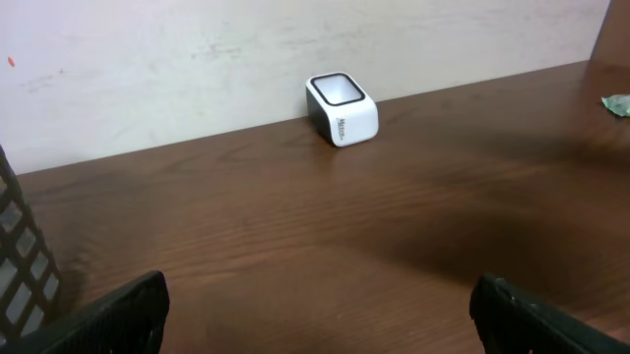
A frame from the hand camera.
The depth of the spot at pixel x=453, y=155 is 48.0 centimetres.
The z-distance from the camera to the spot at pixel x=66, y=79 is 46.8 centimetres.
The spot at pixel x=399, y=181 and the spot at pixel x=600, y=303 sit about 23.2 centimetres from each other.
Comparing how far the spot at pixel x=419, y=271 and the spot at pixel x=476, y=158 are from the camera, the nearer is the spot at pixel x=419, y=271.
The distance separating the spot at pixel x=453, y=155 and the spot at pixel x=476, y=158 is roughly 3.3 centimetres.
